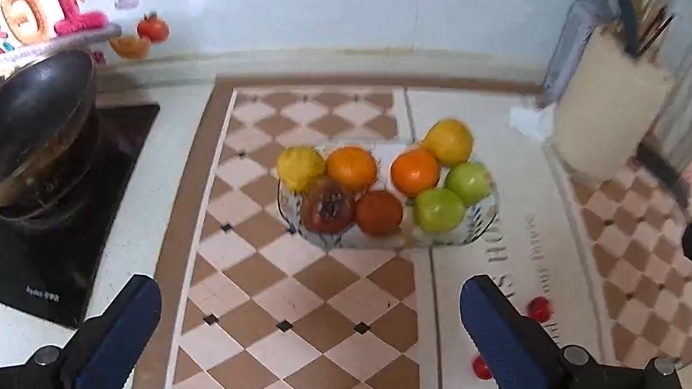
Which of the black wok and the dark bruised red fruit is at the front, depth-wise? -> dark bruised red fruit
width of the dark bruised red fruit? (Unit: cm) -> 5.7
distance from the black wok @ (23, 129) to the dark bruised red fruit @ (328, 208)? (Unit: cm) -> 54.4
